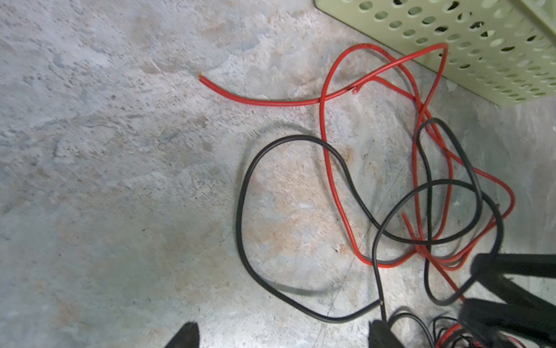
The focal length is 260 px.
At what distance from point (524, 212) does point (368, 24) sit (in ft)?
0.941

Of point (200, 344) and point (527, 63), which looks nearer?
point (200, 344)

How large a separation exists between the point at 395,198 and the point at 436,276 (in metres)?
0.077

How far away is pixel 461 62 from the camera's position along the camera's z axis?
0.731 feet

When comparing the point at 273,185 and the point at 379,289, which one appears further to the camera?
the point at 379,289

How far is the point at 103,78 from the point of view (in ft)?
0.420

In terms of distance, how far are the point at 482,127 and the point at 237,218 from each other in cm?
28.6

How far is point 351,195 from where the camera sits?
7.34 inches

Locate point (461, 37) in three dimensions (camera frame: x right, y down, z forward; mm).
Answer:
(138, -95, 195)

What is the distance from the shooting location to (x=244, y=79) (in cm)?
16.0

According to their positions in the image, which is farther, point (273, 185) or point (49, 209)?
point (273, 185)

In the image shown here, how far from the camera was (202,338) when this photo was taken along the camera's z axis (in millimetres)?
131

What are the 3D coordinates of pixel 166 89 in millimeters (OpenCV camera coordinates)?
(-59, -41, 140)

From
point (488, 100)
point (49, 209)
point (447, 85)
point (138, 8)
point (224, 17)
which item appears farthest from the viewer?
point (488, 100)

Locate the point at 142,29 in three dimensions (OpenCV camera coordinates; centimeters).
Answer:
(-7.1, -7.0, 13.9)

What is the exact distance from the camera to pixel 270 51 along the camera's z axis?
17.1 cm

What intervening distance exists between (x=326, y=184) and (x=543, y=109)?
385mm

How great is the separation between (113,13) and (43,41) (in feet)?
0.109

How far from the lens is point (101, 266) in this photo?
117mm

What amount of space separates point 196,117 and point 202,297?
0.091 m

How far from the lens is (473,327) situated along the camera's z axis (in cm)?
12.4

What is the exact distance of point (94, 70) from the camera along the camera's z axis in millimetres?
127

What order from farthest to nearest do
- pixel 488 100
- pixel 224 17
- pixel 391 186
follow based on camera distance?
1. pixel 488 100
2. pixel 391 186
3. pixel 224 17
